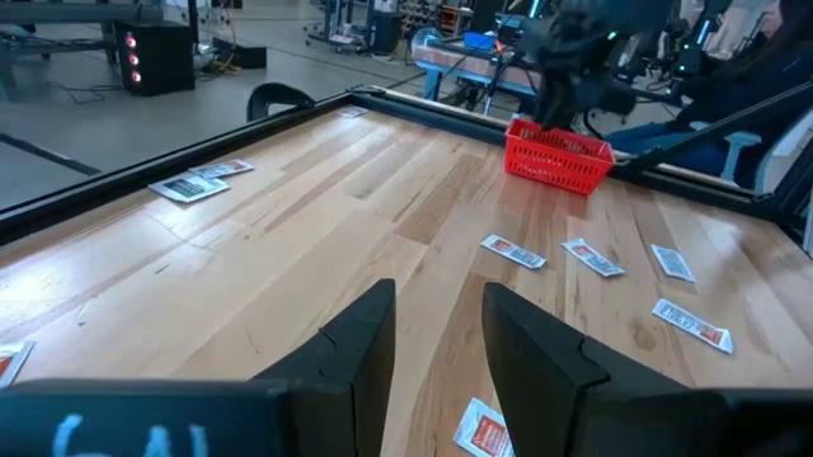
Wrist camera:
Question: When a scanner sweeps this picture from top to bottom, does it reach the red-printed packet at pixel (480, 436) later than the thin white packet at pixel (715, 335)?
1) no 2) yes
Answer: 2)

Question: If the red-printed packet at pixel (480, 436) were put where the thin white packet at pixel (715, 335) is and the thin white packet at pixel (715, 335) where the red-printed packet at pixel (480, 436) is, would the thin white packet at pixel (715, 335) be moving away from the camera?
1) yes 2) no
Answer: 2)

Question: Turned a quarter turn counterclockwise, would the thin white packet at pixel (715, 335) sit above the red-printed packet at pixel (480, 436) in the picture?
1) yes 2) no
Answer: 1)

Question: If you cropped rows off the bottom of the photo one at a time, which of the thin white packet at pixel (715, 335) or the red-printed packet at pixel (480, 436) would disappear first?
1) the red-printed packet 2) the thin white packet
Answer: 1)

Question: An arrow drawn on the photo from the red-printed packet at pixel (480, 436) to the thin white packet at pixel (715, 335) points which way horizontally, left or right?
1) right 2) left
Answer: 1)

